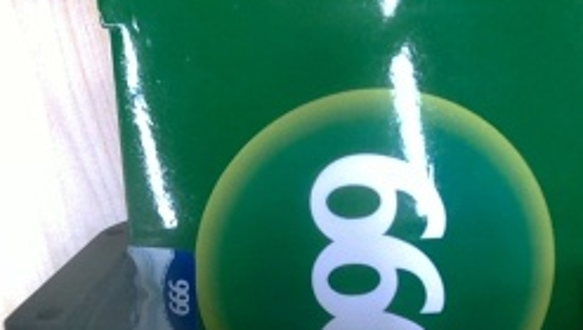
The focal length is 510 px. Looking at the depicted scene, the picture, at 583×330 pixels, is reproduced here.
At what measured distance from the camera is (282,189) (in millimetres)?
77

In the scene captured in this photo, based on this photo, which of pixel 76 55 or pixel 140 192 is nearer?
pixel 140 192

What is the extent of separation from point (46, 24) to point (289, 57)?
0.148 meters

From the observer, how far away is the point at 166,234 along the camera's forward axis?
80mm

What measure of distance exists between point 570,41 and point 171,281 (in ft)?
0.227

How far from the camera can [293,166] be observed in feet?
0.250

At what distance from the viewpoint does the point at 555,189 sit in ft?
0.244

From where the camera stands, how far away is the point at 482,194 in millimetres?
74

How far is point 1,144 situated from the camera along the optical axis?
0.631 ft

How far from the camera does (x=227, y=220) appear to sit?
7.8cm

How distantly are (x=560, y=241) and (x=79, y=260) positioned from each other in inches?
2.94

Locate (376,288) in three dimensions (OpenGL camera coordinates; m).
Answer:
(0.013, -0.019, -0.076)

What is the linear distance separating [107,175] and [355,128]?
0.138 metres

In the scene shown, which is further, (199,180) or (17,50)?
(17,50)

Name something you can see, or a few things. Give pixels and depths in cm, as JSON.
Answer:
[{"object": "box", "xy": [374, 258], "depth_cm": 7.6}]

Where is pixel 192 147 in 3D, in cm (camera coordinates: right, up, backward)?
(-1.5, 0.2, -7.8)

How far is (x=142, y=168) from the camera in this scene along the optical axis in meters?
0.079
